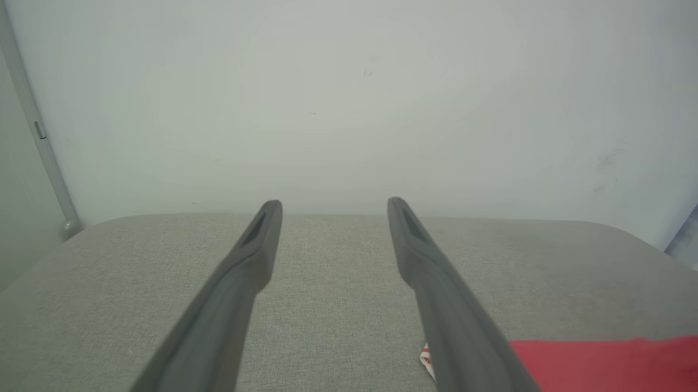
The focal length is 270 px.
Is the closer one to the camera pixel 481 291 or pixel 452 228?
pixel 481 291

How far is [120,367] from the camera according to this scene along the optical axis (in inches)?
8.71

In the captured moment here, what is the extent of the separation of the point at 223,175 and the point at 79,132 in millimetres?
299

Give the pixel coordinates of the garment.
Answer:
[600,362]

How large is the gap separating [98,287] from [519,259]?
56.9cm

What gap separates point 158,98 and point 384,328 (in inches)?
23.09

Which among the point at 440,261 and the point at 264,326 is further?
the point at 264,326

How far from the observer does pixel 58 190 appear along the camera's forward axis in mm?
562

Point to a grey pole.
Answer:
(38, 130)

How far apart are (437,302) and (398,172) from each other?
60.3 cm

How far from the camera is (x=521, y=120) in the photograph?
0.638m

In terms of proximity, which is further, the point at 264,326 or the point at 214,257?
the point at 214,257

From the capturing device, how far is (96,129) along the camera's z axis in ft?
1.764

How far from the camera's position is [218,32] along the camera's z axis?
495 mm

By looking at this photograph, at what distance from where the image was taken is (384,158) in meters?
0.636

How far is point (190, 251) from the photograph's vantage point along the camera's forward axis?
37.0 cm

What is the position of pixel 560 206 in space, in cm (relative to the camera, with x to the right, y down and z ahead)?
(62.1, 5.5, 76.5)

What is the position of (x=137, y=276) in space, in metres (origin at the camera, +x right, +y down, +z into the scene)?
(-0.255, 0.109, 0.317)

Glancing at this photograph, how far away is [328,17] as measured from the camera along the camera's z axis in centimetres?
50.5
